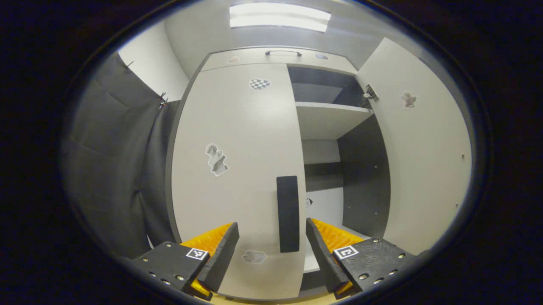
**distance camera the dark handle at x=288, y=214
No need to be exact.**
It's roughly 7 in from the lens.

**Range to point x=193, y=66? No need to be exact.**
Its depth is about 57 in.

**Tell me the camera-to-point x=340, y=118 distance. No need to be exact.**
Roughly 14 in from the viewpoint.

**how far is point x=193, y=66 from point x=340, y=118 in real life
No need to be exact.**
That's roughly 92 in.

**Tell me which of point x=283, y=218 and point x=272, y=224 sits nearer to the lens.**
Point x=283, y=218 sits closer.

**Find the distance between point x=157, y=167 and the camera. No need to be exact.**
I'd say 27 in.

